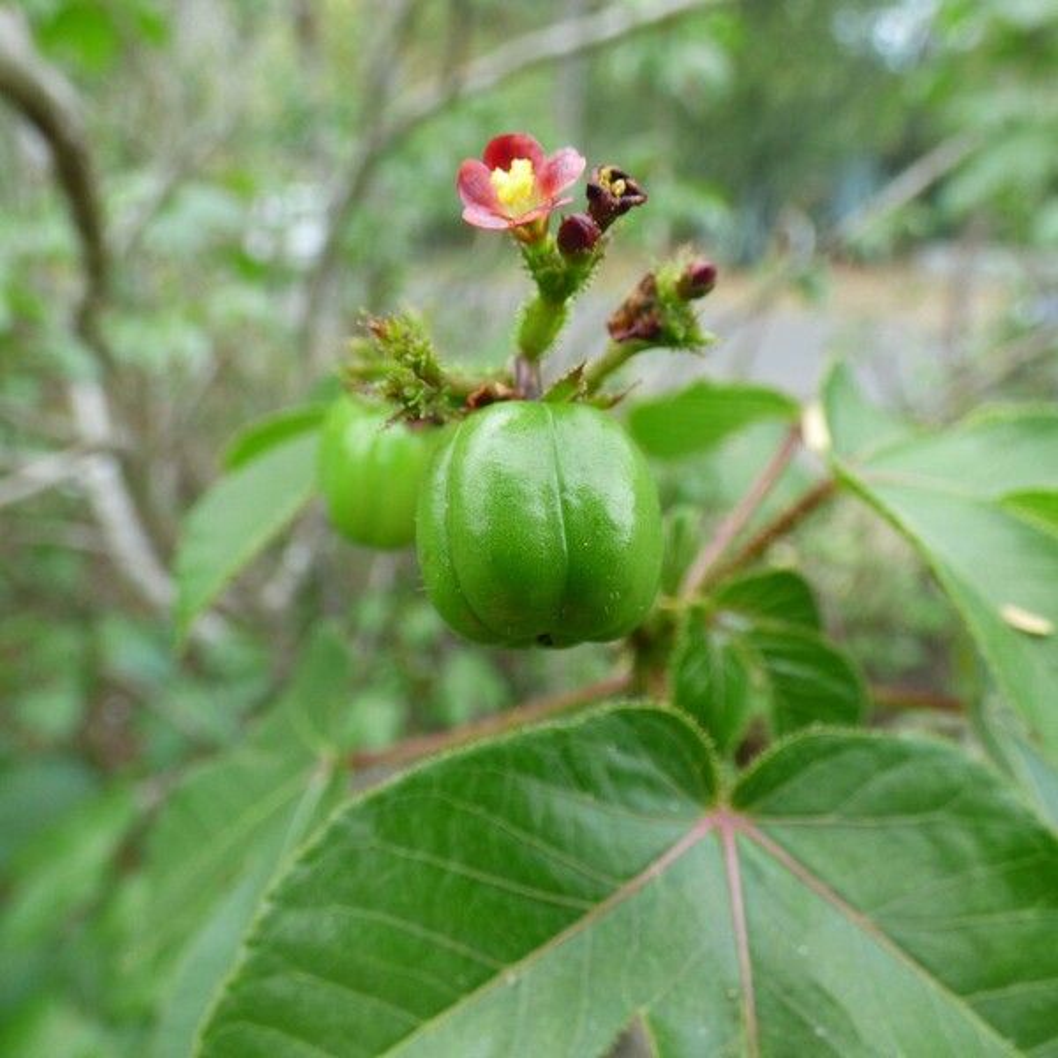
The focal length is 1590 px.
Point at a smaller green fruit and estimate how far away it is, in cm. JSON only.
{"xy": [372, 473], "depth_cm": 10.1}
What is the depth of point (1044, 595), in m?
0.10
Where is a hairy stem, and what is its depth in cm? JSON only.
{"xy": [487, 725], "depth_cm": 11.1}
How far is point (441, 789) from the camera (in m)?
0.09
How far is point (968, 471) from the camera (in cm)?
10.6
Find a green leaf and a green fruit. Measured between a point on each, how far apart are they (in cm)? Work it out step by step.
Green leaf: at (240, 801), depth ≈ 12.6 cm
Green fruit: at (540, 528), depth ≈ 8.1 cm
Offset in the image plane ≈ 3.2 cm
Depth offset = 12.6 − 8.1 = 4.5 cm
Total distance = √(offset in the image plane² + depth offset²) = √(3.2² + 4.5²) = 5.5 cm
